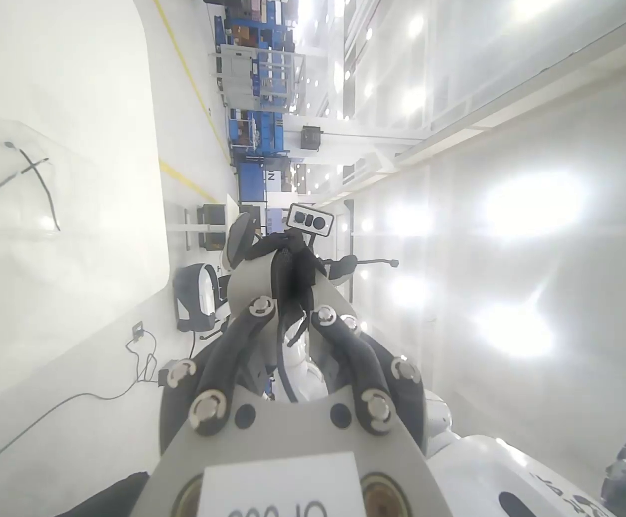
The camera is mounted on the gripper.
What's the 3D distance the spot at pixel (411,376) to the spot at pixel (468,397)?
541.0 cm
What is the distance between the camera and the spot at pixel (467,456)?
34.2 cm
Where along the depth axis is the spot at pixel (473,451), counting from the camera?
35.1 cm
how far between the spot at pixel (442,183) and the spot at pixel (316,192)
388.0 cm
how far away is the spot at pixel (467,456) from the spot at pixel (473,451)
1.7 cm
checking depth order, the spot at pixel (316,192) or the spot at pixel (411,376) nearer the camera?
the spot at pixel (411,376)
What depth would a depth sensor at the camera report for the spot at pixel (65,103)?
25.8 cm
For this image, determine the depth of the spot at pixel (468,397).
412.0 cm
